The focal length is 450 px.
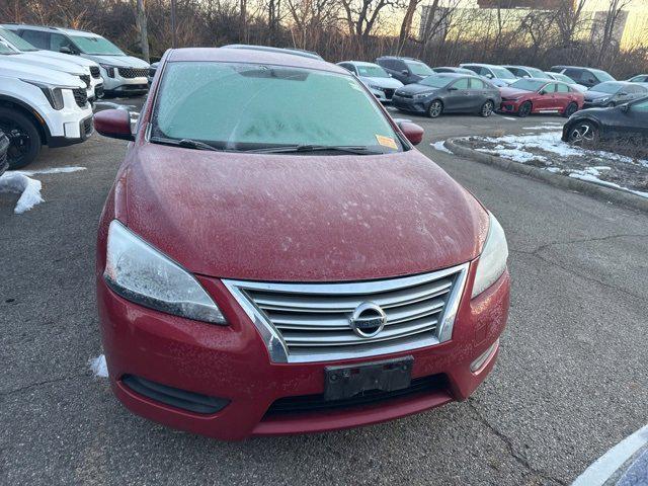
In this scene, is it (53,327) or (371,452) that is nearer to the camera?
(371,452)

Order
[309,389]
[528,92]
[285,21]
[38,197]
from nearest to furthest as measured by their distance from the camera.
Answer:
[309,389], [38,197], [528,92], [285,21]

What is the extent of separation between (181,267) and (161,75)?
1966 millimetres

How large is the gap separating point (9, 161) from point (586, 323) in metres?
6.66

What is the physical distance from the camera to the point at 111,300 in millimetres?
1676

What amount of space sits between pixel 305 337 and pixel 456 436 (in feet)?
3.47

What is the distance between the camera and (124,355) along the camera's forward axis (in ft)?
5.45

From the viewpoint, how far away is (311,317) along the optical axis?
1.61 meters

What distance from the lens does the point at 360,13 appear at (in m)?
28.0

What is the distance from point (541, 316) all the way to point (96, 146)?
7.11 m

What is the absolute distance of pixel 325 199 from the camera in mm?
2039

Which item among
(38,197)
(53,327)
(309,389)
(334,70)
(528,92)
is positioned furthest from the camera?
(528,92)

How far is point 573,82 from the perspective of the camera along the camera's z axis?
21812 millimetres

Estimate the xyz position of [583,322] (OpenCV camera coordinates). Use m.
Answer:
(1.91, 0.58, 3.28)

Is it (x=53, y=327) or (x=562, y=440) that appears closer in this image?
(x=562, y=440)

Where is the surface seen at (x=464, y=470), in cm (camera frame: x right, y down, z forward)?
(62, 101, 198)

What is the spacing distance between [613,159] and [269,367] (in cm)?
990

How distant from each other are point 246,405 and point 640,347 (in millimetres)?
2831

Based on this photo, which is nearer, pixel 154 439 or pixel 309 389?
pixel 309 389

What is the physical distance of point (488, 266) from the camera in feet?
6.59

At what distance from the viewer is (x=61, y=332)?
263 centimetres

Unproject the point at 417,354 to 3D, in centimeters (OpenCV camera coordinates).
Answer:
(36, 43, 171)

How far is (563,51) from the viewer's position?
3231 cm
